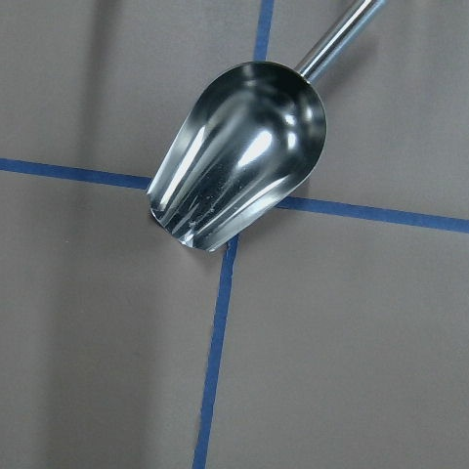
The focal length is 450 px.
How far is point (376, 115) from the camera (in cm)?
35.4
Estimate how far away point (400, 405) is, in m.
0.352
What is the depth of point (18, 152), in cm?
37.7
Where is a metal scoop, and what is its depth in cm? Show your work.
Pixel: (247, 144)
Opposite edges: (215, 79), (322, 146)
Size in pixels = √((322 − 215)² + (146 − 79)²) = 126 px
True size ≈ 9.0 cm
Distance = focal length × true size / size in pixels = 450 × 9.0 / 126 = 32.1 cm
